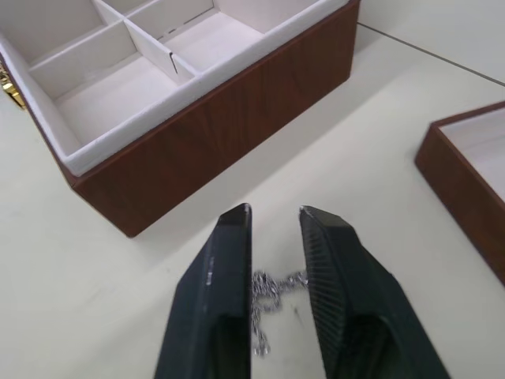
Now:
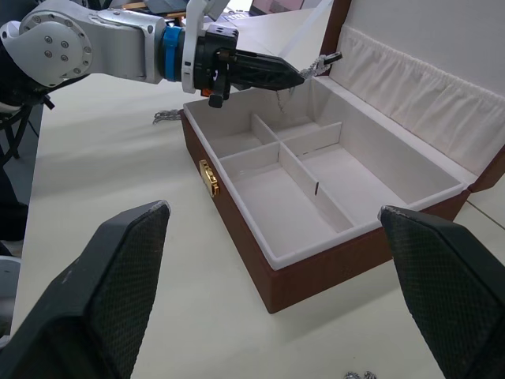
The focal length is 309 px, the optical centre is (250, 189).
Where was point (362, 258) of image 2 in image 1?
[229, 130]
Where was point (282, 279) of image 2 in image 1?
[96, 185]
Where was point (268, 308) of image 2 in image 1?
[124, 232]
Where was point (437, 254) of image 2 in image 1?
on the gripper
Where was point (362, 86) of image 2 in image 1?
out of view
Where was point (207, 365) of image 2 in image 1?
[48, 327]
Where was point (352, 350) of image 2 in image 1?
hidden
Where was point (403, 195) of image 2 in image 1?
hidden
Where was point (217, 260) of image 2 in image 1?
[62, 192]
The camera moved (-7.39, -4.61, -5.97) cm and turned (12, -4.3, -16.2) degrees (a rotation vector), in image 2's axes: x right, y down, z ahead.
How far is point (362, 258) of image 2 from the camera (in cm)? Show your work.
Same point in image 1: (229, 130)
Lens distortion: small
Corrected for the turn = (229, 130) rotated by (-12, 4.3, 16.2) degrees = (260, 194)
Parallax in x = 260 − 362 = -102 px
Pixels from centre = 260 − 250 = 10 px
Depth = (focal length × move right − pixels from centre × move ahead) / parallax = (309 × (-7.39) − 10 × (-5.97)) / (-102) = (-2283.51 − (-59.7)) / (-102) = -2223.81 / (-102) = 21.8 cm
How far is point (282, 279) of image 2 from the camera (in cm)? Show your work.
Same point in image 1: (96, 185)
Lens distortion: small
Corrected for the turn = (96, 185) rotated by (-12, 4.3, 16.2) degrees = (121, 210)
Parallax in x = 121 − 282 = -161 px
Pixels from centre = 121 − 250 = -129 px
Depth = (focal length × move right − pixels from centre × move ahead) / parallax = (309 × (-7.39) − (-129) × (-5.97)) / (-161) = (-2283.51 − 770.13) / (-161) = -3053.64 / (-161) = 19.0 cm
